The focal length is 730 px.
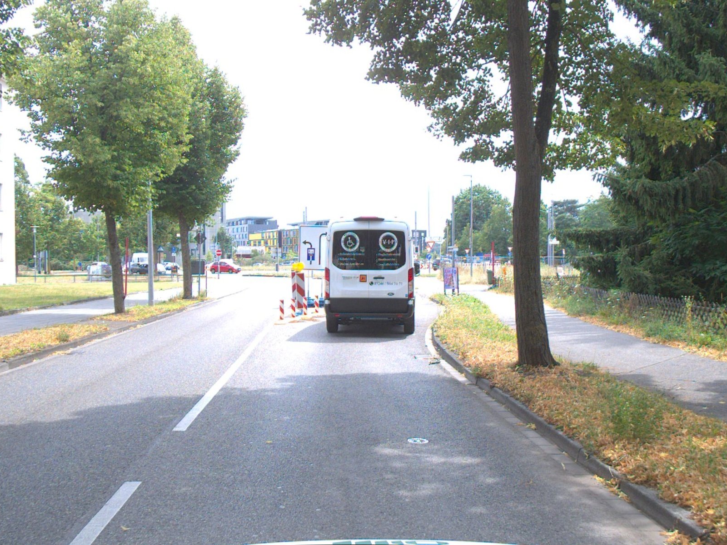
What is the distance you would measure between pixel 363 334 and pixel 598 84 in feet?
24.9

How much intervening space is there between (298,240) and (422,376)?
17326mm

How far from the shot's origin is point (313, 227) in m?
27.4

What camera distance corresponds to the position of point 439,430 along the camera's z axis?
6842mm

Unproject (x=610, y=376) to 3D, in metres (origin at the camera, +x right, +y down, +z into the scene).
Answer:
(2.89, 1.16, 8.65)

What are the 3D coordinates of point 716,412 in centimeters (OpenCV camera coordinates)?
(330, 125, 692)

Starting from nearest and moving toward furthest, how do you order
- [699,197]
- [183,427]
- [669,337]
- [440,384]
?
[183,427] → [440,384] → [669,337] → [699,197]

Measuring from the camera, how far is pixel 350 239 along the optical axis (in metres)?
15.4

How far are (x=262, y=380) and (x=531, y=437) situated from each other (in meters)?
4.11

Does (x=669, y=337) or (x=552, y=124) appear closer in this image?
(x=552, y=124)

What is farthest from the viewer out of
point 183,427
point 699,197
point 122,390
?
point 699,197

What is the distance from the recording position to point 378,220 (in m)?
15.4

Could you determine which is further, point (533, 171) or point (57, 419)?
point (533, 171)

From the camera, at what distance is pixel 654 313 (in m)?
15.1

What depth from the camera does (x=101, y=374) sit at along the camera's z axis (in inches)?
404

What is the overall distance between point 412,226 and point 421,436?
9141 mm

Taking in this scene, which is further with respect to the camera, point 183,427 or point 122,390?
point 122,390

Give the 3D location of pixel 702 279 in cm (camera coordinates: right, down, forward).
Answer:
(1006, 20, 2194)

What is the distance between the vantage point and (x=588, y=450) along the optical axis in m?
6.03

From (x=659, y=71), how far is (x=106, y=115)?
1634 cm

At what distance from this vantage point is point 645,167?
22.7m

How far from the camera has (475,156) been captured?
1154 cm

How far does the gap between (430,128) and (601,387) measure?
5.31m
